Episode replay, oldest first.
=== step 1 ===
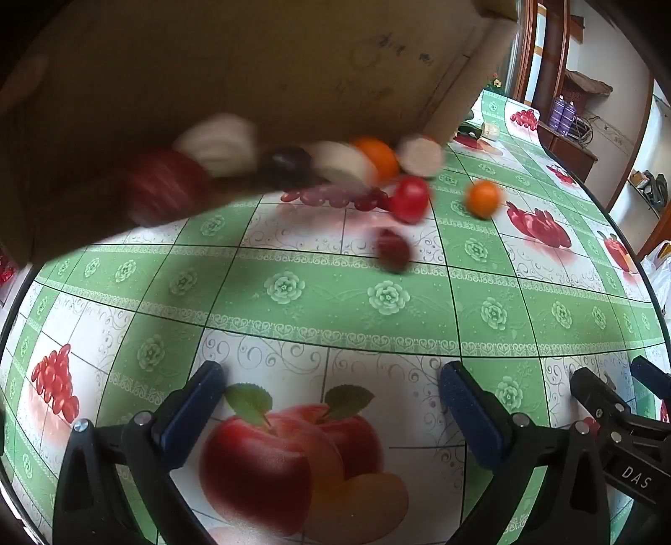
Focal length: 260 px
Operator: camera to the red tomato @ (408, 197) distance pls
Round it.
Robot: About 15 centimeters
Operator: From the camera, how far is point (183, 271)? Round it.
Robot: About 15 centimeters
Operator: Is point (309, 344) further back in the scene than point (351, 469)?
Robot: Yes
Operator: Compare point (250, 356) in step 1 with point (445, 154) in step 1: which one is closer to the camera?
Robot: Point (250, 356) in step 1
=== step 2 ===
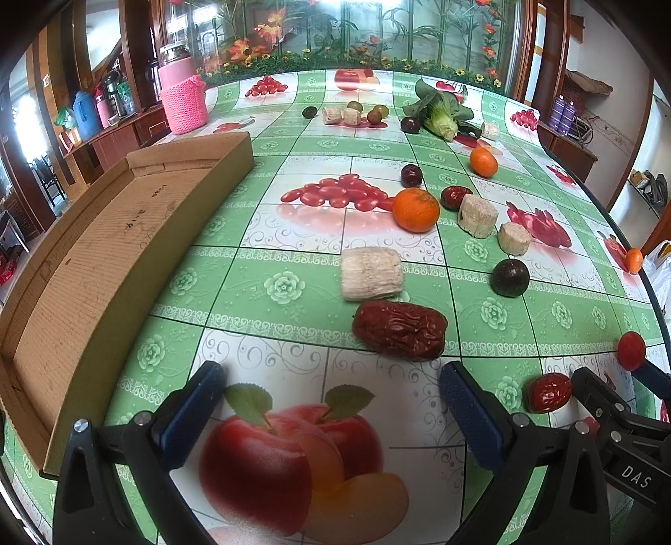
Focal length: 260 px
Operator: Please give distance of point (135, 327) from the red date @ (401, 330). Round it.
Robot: About 14 centimeters
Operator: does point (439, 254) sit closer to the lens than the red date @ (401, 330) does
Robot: No
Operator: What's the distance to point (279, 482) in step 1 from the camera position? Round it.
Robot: About 8 centimeters
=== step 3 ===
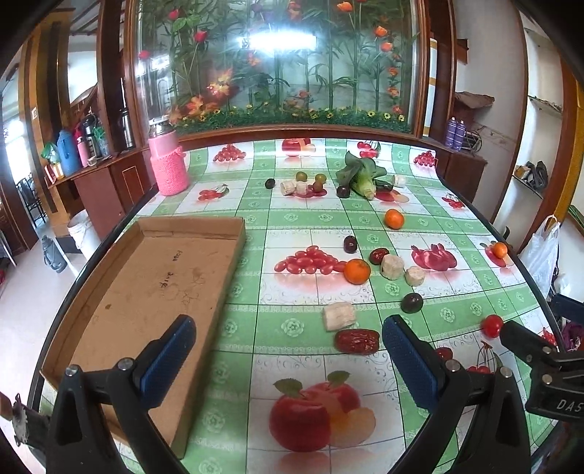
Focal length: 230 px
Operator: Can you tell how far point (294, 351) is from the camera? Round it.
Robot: About 20 centimeters
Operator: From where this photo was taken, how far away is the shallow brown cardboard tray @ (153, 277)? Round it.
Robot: About 27 centimeters
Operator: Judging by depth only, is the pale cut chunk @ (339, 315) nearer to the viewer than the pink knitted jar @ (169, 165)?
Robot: Yes
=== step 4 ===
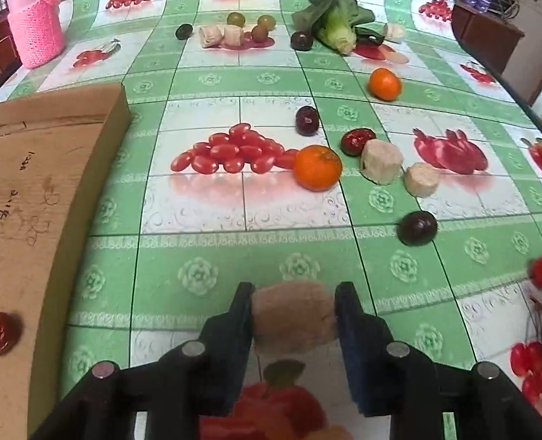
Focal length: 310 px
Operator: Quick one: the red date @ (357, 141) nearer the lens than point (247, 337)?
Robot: No
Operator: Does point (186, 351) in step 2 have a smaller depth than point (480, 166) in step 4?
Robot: Yes
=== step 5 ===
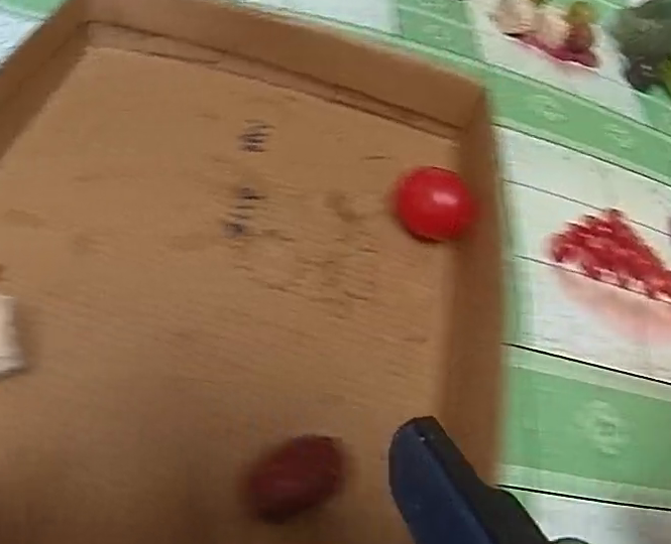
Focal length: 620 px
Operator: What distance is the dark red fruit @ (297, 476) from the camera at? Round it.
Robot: About 17 centimeters
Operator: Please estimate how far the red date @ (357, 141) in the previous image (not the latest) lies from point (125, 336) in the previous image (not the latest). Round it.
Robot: About 20 centimeters
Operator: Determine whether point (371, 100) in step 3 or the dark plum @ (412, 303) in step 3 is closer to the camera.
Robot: The dark plum @ (412, 303) in step 3
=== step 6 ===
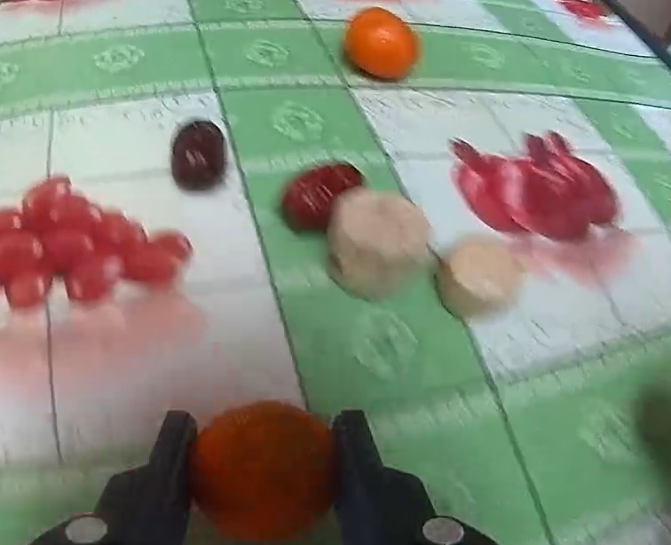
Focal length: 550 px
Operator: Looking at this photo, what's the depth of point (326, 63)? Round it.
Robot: About 24 centimeters
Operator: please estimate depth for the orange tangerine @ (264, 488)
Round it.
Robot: About 10 centimeters
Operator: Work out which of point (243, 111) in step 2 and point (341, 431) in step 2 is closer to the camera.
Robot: Point (341, 431) in step 2
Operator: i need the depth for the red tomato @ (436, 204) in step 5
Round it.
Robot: About 24 centimeters
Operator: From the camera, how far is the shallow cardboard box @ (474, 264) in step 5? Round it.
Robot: About 24 centimeters
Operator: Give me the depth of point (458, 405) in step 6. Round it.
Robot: About 15 centimeters
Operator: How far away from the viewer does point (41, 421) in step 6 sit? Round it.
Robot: About 12 centimeters
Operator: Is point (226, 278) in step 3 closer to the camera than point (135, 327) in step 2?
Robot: No
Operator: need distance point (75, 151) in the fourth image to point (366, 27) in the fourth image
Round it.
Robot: About 45 centimeters
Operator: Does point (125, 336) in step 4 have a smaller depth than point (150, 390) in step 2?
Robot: No
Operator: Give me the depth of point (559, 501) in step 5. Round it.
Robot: About 21 centimeters
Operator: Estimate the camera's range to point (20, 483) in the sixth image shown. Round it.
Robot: About 11 centimeters
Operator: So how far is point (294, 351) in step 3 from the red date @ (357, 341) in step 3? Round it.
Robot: About 6 centimeters
